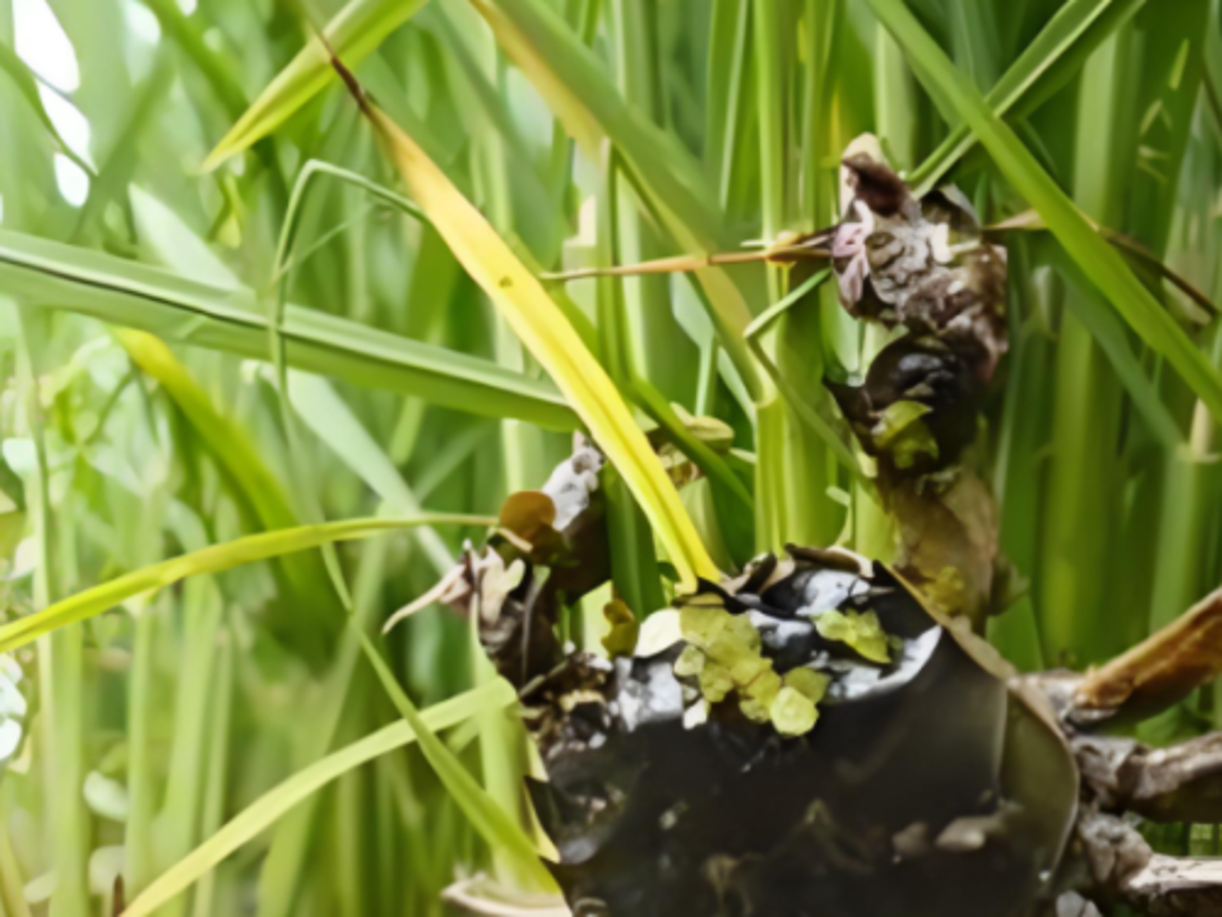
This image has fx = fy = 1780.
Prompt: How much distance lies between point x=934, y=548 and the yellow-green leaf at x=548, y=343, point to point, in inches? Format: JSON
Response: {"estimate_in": 1.9}

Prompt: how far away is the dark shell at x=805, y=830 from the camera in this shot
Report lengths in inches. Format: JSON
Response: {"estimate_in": 7.8}

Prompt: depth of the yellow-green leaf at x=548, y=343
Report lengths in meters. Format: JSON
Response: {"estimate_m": 0.200}

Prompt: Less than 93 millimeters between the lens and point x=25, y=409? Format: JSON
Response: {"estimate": false}

